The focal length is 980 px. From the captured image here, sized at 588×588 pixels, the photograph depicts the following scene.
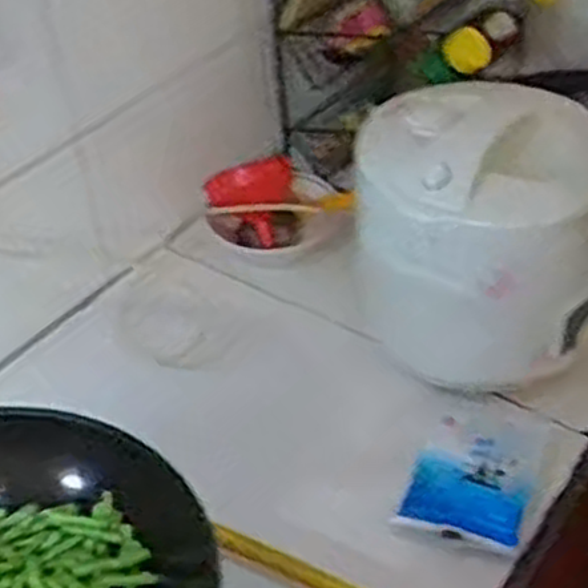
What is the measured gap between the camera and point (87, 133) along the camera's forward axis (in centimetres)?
107.5

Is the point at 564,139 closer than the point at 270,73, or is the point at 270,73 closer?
the point at 564,139

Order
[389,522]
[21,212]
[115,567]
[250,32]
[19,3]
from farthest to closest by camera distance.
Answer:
[250,32]
[21,212]
[19,3]
[389,522]
[115,567]

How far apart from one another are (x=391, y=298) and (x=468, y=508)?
0.746 ft

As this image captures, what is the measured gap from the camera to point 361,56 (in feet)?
3.930

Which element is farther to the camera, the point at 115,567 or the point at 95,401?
the point at 95,401

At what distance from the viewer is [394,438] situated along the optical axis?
95.9 centimetres

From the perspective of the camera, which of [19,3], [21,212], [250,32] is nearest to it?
[19,3]

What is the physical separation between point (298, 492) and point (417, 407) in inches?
5.70

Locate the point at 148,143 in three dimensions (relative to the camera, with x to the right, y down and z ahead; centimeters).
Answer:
(-16.2, -16.9, 110.5)

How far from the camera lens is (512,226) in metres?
0.825

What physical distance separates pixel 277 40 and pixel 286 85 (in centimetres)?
5.9

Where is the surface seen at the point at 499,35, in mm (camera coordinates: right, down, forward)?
(272, -343, 1273)

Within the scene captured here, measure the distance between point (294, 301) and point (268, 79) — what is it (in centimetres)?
32.4

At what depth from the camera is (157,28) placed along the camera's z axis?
125.6 centimetres

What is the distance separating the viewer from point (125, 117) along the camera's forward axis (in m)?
1.086

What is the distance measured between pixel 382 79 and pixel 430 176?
15.06 inches

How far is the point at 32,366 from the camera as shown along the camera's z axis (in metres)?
1.052

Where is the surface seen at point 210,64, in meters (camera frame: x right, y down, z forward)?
(-0.107, -0.296, 1.271)

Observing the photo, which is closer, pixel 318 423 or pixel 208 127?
pixel 318 423

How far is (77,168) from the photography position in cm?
108.5

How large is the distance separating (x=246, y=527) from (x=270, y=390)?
16.5cm

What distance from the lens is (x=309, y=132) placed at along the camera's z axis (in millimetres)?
1279
